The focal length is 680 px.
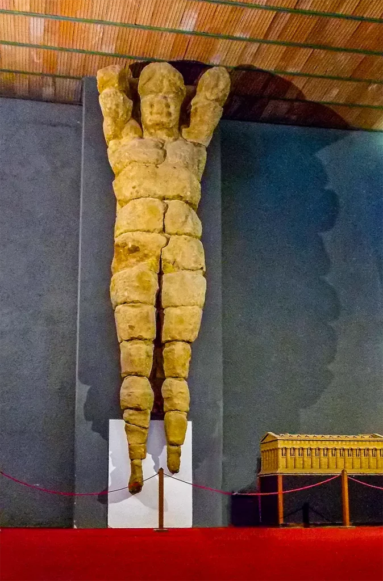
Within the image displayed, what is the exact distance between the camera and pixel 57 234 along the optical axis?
696 centimetres

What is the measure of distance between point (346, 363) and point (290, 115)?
9.37ft

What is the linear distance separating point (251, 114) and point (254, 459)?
12.4ft

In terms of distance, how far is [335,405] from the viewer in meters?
7.18

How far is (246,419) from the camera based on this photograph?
22.7ft

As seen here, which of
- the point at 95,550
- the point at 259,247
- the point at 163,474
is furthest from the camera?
the point at 259,247

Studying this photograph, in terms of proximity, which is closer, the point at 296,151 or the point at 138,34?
the point at 138,34

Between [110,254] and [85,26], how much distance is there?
2155 mm

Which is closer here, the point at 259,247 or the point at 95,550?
the point at 95,550

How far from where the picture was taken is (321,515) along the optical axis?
6.72 meters

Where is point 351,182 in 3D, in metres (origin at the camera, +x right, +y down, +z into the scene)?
(1.86, -1.25, 7.88)

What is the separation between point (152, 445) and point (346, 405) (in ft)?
7.44

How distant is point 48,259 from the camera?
6887 millimetres

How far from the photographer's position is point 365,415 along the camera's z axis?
285 inches

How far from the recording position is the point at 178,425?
606 cm

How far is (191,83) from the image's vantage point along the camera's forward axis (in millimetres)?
7066

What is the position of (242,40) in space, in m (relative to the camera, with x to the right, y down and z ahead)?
(0.50, -2.44, 6.58)

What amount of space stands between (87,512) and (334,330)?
3232 mm

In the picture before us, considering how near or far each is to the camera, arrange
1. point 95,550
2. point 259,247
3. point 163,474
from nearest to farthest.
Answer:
point 95,550, point 163,474, point 259,247

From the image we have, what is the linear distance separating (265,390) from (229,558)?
132 inches

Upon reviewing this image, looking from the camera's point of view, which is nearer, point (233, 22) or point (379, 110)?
point (233, 22)

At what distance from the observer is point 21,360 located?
6.59 metres

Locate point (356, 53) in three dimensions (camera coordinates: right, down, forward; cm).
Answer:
(167, -240, 684)
